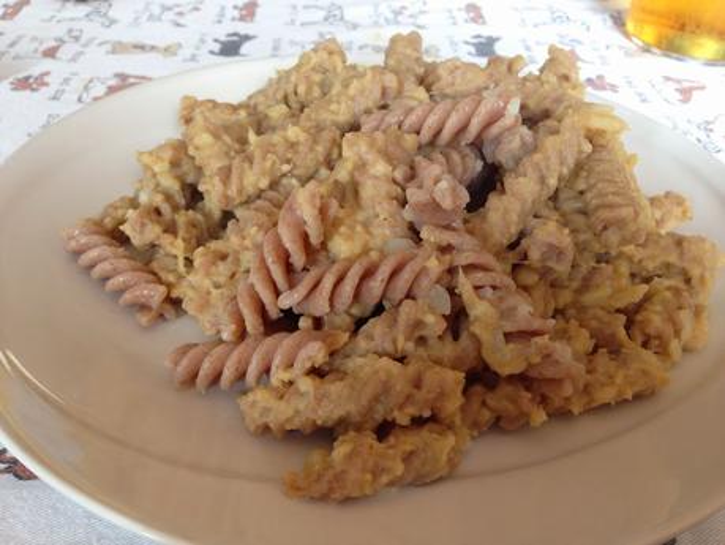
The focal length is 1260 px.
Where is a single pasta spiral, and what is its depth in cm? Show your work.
Location: (253, 359)
Edge pixels: (172, 370), (346, 340)
Size in pixels = √((346 - 172)² + (370 - 340)²) = 177 px
Actual size ≈ 4.5 cm
Distance from the camera = focal length × actual size / size in pixels = 1260 × 4.5 / 177 = 32.0 cm
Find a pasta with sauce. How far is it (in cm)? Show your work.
Location: (406, 256)
Edge pixels: (65, 242), (714, 275)
Size in pixels = √((714 - 65)² + (275 - 242)²) = 650 px
Actual size ≈ 17.8 cm
Distance from the camera = focal length × actual size / size in pixels = 1260 × 17.8 / 650 = 34.5 cm
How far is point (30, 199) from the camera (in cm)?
37.5
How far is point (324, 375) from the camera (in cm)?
32.2
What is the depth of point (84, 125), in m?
0.407
